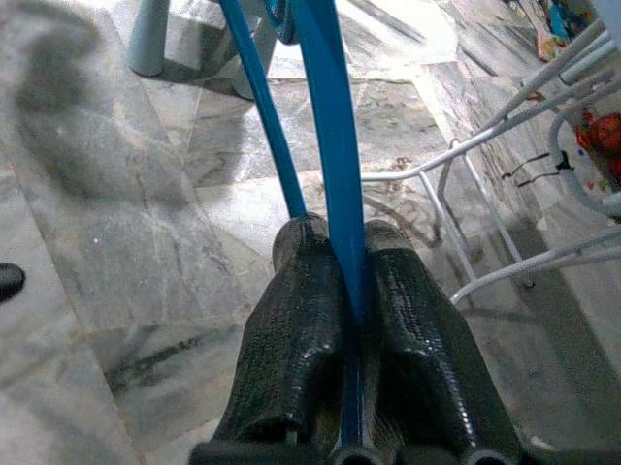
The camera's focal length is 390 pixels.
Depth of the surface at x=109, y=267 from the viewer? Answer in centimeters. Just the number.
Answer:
77.3
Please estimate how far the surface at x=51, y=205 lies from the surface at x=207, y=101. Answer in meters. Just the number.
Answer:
0.437
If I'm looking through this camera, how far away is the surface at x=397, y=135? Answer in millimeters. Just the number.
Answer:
1285
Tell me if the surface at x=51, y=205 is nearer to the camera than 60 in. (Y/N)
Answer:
Y
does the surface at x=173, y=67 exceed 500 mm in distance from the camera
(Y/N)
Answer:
Y
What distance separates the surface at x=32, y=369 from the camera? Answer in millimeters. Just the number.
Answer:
671
